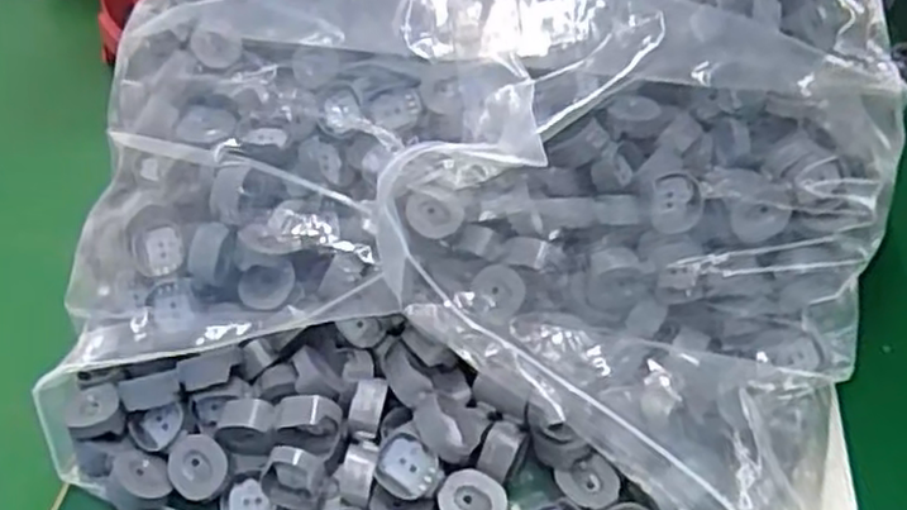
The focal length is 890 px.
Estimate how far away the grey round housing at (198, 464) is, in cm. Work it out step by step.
Edge pixels: (198, 433), (198, 502)
Physical size: about 3.1 cm
Size in the image = 502 - 433 = 69 px
Depth = focal length * physical size / size in the image = 890 * 3.1 / 69 = 40.0 cm
